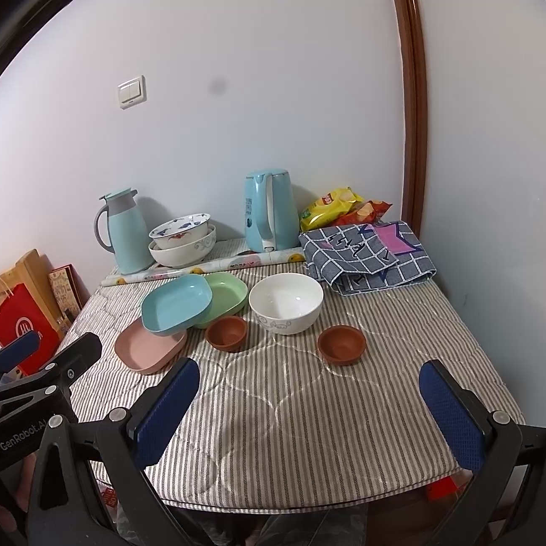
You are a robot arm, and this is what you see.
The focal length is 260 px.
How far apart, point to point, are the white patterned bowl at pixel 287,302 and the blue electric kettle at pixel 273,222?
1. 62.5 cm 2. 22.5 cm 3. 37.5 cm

2.

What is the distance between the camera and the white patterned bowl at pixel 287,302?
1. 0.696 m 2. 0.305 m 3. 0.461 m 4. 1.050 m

3.

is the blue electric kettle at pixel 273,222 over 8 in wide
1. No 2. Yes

1.

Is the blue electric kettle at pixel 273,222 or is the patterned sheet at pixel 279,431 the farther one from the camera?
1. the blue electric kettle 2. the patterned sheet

1.

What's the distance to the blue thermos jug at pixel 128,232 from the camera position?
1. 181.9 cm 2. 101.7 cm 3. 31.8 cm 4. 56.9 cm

4.

